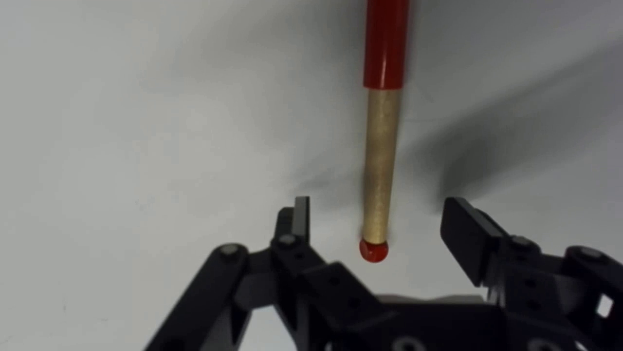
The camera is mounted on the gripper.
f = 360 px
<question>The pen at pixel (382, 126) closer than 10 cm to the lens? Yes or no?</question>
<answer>No</answer>
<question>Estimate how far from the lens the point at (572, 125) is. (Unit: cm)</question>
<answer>15.2 cm</answer>
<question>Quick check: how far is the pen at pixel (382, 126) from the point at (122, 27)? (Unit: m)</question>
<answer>0.129 m</answer>
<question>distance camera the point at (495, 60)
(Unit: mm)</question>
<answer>147 mm</answer>
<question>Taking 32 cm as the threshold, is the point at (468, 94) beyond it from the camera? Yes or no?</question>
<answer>No</answer>
